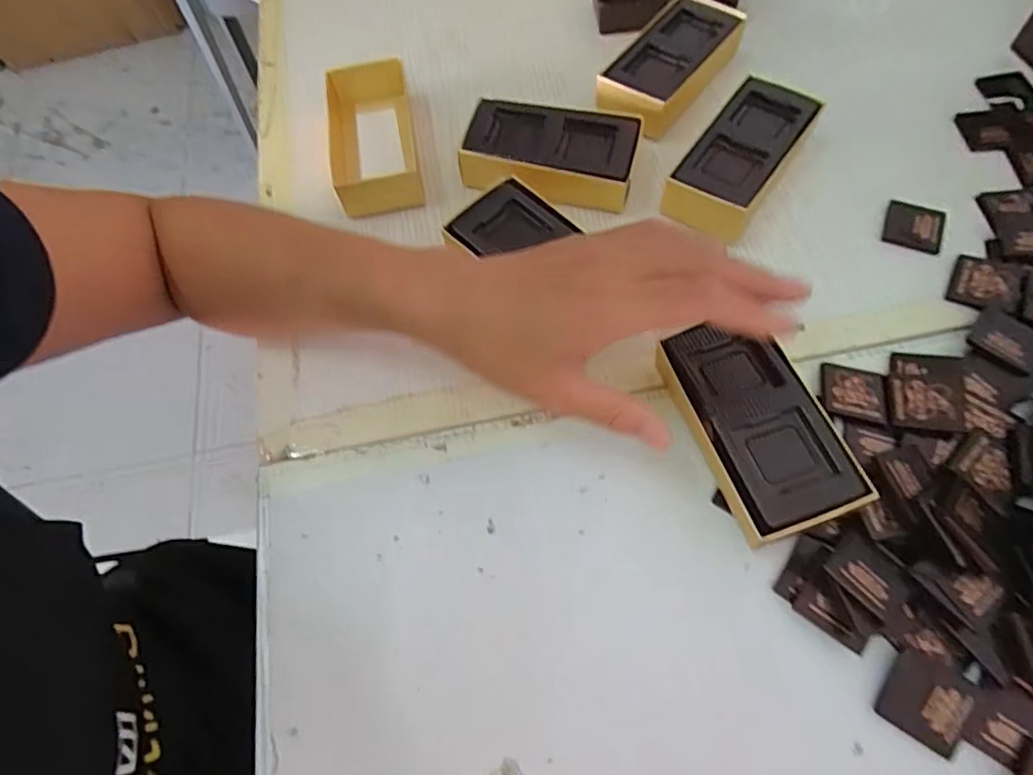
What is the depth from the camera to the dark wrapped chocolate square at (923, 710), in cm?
24.7
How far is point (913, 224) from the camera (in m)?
0.35
